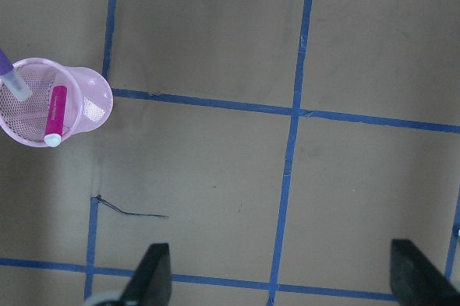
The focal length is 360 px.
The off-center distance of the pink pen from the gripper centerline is 21.7 centimetres to the left.
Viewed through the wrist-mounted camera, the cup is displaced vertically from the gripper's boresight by 5.3 centimetres up.
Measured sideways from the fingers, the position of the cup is 18.5 centimetres to the left.
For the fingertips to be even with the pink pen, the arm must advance 22.2 centimetres.
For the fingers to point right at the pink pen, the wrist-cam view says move up.
